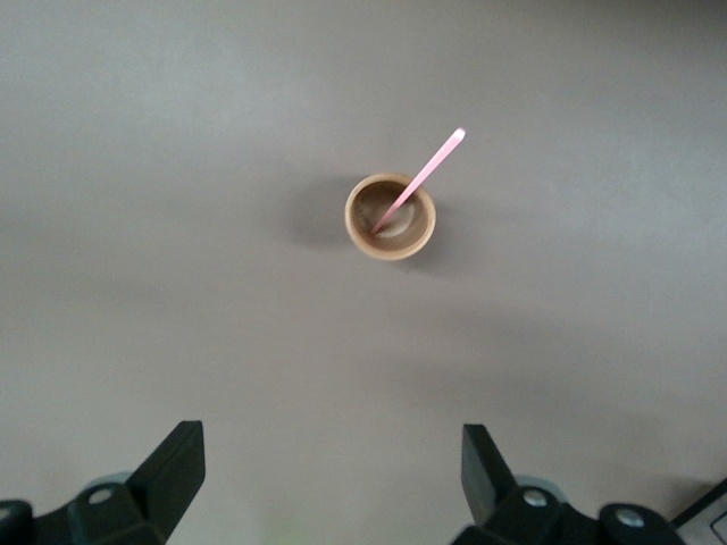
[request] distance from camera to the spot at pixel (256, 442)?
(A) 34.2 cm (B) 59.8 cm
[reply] (B) 59.8 cm
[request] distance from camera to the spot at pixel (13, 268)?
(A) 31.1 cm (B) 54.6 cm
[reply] (B) 54.6 cm
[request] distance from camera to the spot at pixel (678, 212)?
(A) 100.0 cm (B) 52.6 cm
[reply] (B) 52.6 cm
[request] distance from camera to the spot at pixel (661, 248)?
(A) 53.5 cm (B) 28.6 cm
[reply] (A) 53.5 cm
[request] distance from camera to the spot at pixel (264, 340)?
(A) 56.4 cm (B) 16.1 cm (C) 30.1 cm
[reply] (A) 56.4 cm
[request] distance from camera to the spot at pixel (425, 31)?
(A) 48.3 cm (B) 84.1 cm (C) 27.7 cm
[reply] (A) 48.3 cm
